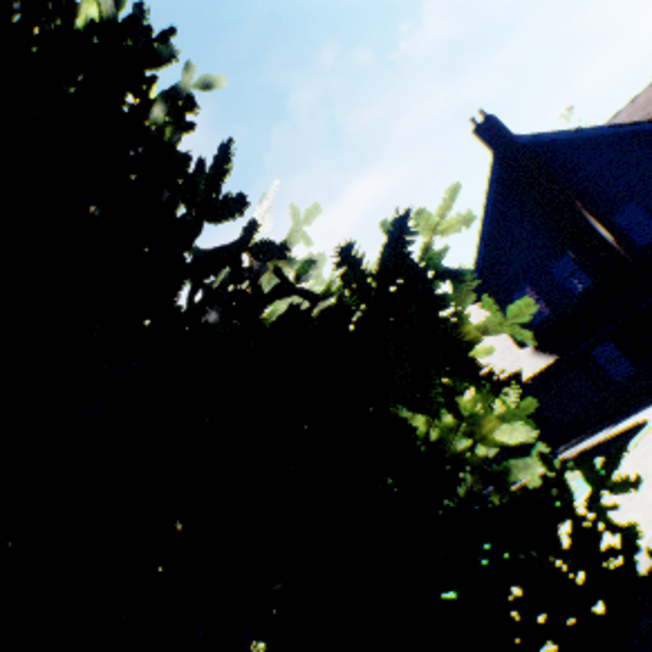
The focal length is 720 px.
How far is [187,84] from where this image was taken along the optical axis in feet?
14.8

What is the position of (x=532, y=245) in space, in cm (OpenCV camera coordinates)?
(812, -342, 3109)

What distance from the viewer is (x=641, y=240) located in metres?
34.6

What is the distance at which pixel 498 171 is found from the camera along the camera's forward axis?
3118cm

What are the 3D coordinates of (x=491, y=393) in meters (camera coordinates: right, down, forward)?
(0.49, 0.20, 2.37)

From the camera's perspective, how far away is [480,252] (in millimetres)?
31911

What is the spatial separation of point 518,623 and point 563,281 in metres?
28.9

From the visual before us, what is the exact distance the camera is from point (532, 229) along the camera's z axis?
102 feet

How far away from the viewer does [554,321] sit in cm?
3126

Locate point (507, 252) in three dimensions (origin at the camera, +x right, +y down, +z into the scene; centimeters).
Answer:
(731, -322, 3170)

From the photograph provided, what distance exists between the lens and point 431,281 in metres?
3.48

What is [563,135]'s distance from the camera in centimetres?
2912

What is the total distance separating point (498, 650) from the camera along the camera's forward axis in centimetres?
324
